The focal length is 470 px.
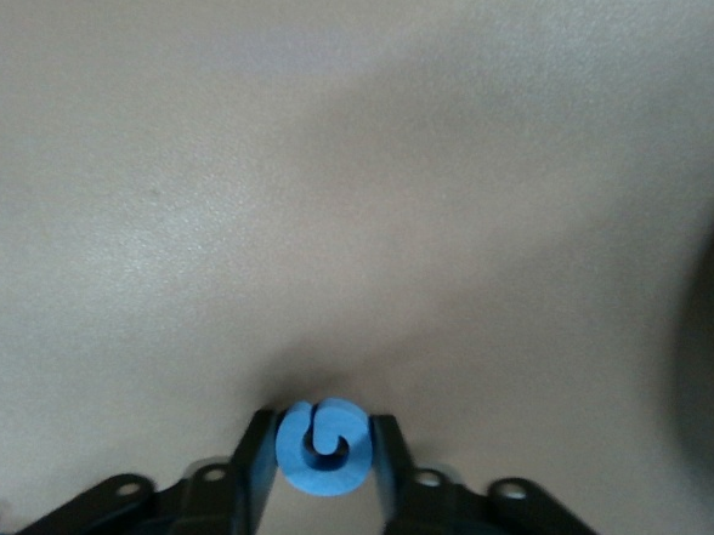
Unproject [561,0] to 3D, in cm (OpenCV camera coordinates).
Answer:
(5.6, -7.3, 12.9)

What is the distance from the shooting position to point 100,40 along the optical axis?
137 millimetres

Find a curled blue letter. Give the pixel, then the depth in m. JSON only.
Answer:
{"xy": [322, 447], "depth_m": 0.147}

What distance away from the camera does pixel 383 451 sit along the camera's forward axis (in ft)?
0.438

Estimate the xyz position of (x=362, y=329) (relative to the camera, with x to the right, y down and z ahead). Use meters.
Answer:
(0.002, 0.020, 0.149)

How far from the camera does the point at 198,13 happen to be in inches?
5.28

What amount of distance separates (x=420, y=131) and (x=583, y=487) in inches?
5.04

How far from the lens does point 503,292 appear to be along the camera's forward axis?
0.475 ft

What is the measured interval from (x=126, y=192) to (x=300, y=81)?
0.207 ft

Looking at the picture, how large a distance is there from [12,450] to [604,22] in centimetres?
23.4

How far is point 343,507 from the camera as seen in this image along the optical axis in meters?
0.161

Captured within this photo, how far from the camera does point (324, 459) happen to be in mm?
153

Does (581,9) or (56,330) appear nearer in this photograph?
(581,9)

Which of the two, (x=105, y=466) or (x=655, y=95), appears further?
(x=105, y=466)

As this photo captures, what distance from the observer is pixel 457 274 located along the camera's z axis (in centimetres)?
14.4

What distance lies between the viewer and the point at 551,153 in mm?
136

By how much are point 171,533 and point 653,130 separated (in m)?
0.156
